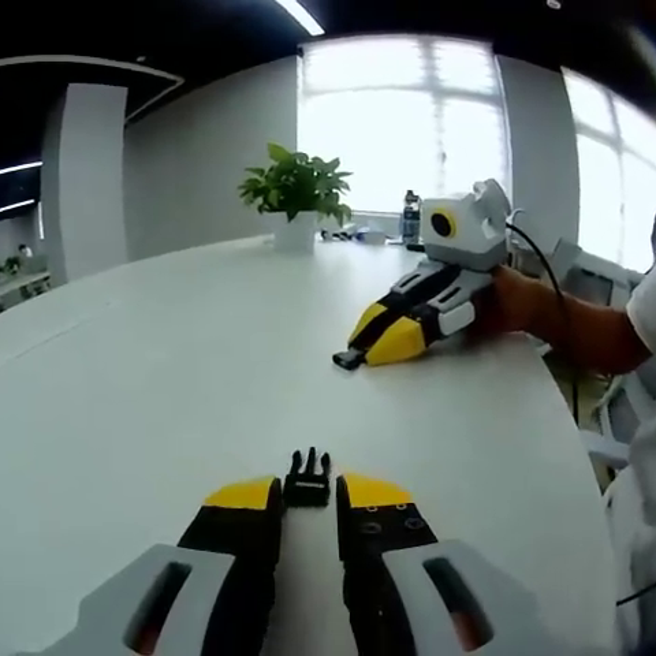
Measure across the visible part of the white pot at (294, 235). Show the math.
Actual span ≈ 12.9 cm
Edge pixels: (274, 231), (315, 231)
Span in pixels = 315 − 274 = 41 px
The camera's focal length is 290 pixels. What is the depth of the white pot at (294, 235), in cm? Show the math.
Distance = focal length × actual span ÷ span in pixels = 290 × 12.9 ÷ 41 = 91.2 cm
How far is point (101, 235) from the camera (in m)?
1.885
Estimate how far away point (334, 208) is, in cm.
84.5
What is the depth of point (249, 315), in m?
0.351
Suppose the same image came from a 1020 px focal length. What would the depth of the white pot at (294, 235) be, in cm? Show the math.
Distance = focal length × actual span ÷ span in pixels = 1020 × 12.9 ÷ 41 = 320.9 cm
